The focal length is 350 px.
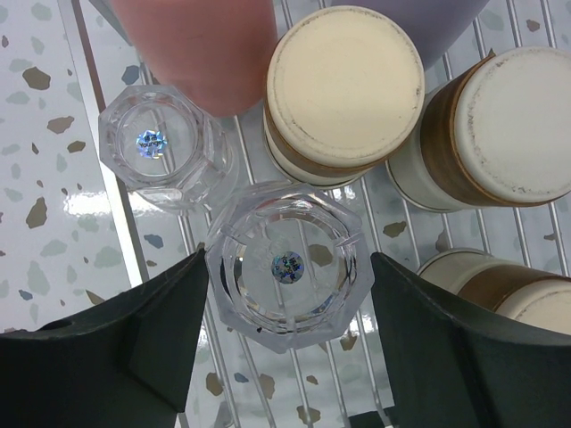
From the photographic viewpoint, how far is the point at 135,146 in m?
0.148

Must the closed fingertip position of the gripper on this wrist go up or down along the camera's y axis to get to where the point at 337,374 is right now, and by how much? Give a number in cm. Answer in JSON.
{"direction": "down", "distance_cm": 10.3}

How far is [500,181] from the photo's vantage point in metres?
0.143

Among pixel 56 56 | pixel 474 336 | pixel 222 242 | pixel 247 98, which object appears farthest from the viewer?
pixel 56 56

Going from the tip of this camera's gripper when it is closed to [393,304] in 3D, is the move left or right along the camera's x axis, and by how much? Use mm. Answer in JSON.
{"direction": "right", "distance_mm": 34}

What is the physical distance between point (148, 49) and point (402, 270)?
0.133m

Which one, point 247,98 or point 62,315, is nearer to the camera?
point 247,98

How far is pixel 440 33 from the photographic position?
0.170 m

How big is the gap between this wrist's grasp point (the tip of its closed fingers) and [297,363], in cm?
15.6

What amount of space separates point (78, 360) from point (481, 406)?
0.241 feet

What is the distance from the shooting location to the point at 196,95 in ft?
0.586

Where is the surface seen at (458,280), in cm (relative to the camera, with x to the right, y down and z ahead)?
(8.9, 3.3, 18.8)

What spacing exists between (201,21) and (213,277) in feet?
0.312

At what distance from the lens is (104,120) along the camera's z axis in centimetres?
14.7

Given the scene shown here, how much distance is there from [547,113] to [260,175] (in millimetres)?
181

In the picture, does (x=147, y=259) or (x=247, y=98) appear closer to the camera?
(x=247, y=98)

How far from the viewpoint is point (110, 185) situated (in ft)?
0.662

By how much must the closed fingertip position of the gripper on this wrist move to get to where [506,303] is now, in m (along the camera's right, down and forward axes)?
(0.093, 0.018, 0.000)

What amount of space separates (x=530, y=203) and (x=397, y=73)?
7.9 centimetres

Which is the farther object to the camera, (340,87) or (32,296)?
(32,296)

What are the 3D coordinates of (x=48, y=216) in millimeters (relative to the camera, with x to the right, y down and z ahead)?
(-187, -2, 266)

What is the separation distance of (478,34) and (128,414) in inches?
12.63

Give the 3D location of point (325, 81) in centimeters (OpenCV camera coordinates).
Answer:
(1.3, -5.5, 13.8)

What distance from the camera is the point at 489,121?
0.463 feet

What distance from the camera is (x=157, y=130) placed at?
0.149 meters

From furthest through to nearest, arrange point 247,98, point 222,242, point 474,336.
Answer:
point 247,98
point 222,242
point 474,336

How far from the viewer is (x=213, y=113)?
20.5 centimetres
